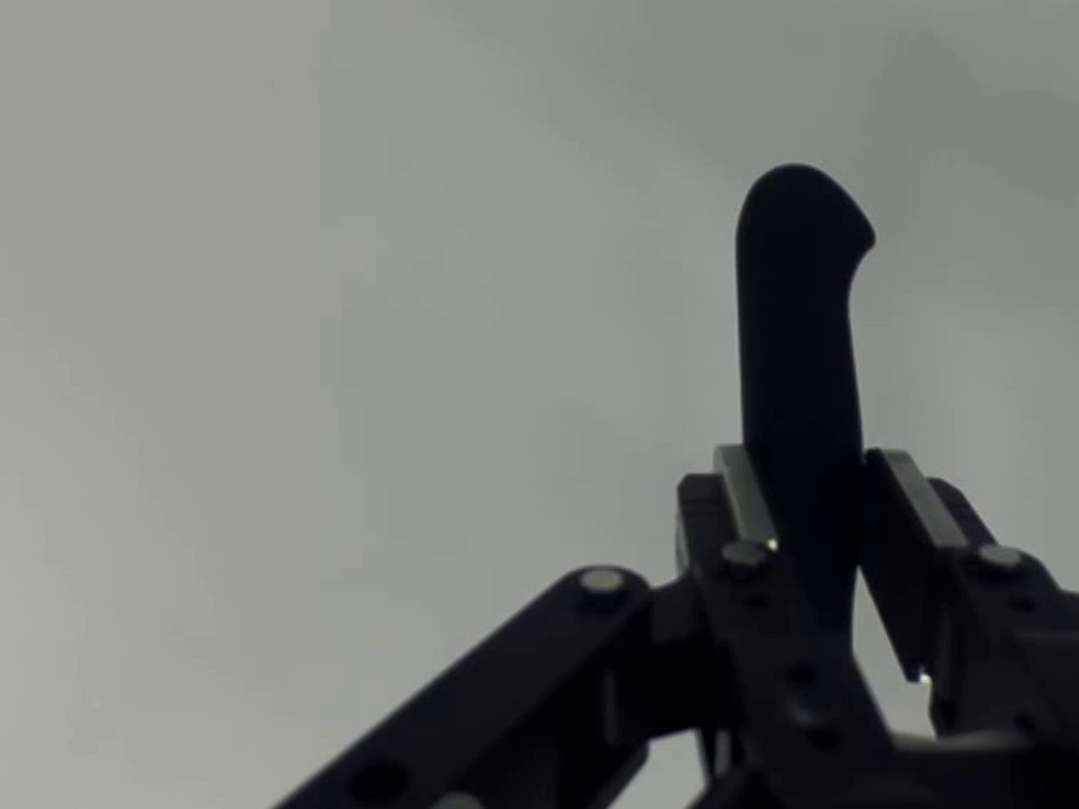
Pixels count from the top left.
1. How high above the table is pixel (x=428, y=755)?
0.144 metres
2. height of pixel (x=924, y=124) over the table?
0.000 metres
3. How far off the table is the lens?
0.236 metres
